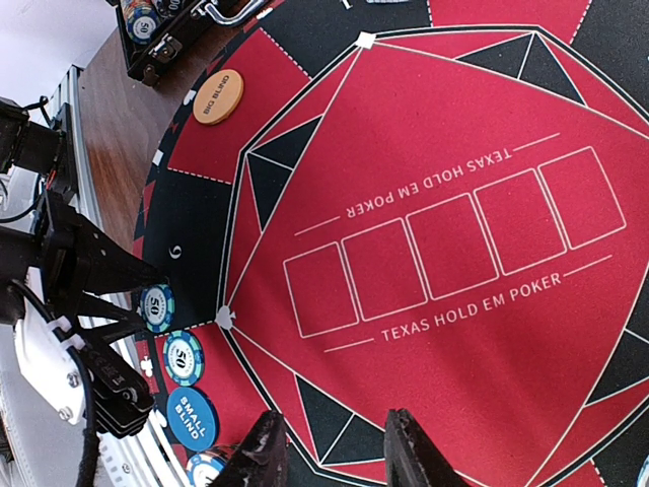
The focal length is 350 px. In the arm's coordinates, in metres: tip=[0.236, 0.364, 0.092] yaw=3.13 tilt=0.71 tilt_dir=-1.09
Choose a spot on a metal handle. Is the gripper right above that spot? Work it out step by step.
Metal handle: pixel (246, 15)
Spot straight below the gripper: (393, 377)
Offset right in the picture ≈ -0.101 m
Offset up in the picture ≈ 0.278 m
Picture right, in the arm's axes = (cos(yaw), sin(yaw)) = (cos(3.13), sin(3.13)) = (-1.000, 0.012)
Picture up, in the arm's axes = (-sin(yaw), cos(yaw)) = (-0.012, -1.000)
Move = offset right × picture right + offset up × picture up = -0.101 × (-1.000, 0.012) + 0.278 × (-0.012, -1.000) = (0.098, -0.279) m
Target = tip + move = (0.236, 0.364) + (0.098, -0.279) = (0.334, 0.085) m
Distance to move = √(0.098² + (-0.279)²) = 0.296 m
Lined up (within 0.02 m)? 0.296 ≥ 0.02, so no
